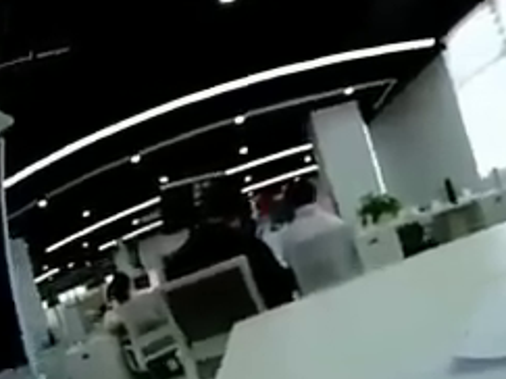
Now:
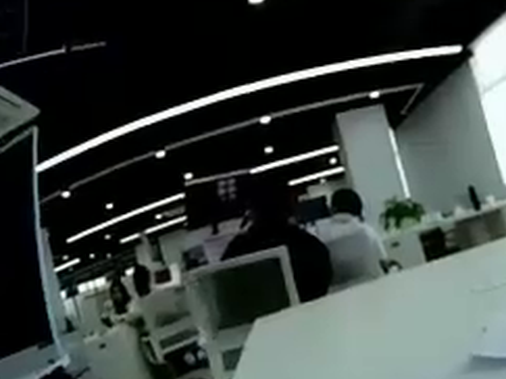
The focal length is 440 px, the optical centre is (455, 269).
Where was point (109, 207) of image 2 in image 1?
[86, 214]
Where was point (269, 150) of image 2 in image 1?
[244, 151]
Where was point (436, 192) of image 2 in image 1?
[412, 187]
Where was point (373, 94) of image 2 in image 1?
[347, 91]
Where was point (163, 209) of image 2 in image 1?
[139, 214]
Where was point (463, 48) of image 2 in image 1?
[436, 42]
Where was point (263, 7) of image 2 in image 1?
[235, 5]
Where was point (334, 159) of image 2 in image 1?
[308, 157]
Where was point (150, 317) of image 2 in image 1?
[131, 325]
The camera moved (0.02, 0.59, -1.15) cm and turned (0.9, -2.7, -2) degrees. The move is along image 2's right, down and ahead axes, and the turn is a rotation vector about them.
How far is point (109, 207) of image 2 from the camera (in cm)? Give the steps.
In image 1: (86, 214)
Lens distortion: too large to triangulate
Estimated depth ≈ 455.7 cm
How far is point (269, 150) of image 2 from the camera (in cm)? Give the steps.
In image 1: (244, 151)
Lens distortion: too large to triangulate
Estimated depth ≈ 562.3 cm
